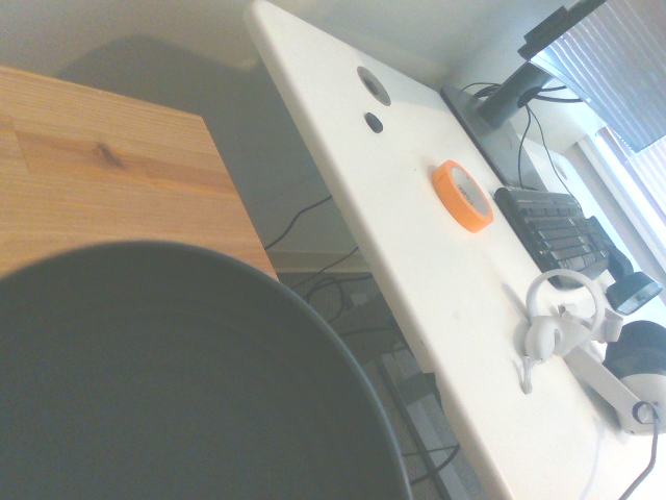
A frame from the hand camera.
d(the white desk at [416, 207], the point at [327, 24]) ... 378 millimetres
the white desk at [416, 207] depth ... 751 millimetres
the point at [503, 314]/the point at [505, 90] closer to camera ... The point at [503, 314]
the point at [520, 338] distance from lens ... 760 millimetres
